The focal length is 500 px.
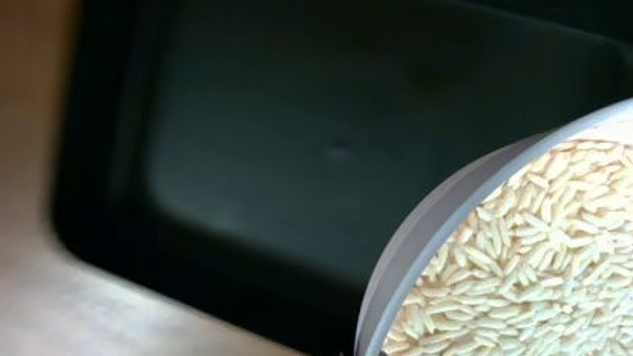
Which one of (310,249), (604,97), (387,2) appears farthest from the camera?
(310,249)

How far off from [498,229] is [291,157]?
6.49 inches

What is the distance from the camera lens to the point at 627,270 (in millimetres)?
114

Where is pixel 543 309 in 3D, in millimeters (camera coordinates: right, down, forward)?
(56, 32, 116)

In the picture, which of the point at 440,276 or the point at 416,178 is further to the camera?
the point at 416,178

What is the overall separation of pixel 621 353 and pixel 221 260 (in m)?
0.214

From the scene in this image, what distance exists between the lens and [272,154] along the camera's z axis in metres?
0.270

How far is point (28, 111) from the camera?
0.319 meters

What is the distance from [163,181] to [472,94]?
0.176 m

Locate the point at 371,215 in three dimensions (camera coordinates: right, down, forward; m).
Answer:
(0.029, 0.020, 0.256)

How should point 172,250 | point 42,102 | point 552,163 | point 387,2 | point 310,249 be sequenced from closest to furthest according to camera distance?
1. point 552,163
2. point 387,2
3. point 310,249
4. point 172,250
5. point 42,102

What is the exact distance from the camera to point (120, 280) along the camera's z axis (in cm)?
30.8

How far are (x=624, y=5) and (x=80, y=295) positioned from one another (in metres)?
0.340

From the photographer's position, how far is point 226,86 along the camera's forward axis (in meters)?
0.274

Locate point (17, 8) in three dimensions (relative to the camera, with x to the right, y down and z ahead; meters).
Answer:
(-0.175, -0.099, 0.313)

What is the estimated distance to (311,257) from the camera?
0.882ft

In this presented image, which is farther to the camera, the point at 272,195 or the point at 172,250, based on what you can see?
the point at 172,250

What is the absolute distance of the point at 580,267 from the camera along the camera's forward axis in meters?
0.115

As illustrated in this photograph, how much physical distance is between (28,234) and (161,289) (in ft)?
0.329

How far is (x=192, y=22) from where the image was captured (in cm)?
27.6

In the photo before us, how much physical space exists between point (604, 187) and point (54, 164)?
267 mm

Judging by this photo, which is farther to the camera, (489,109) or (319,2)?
(319,2)

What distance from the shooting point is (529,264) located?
0.114 metres
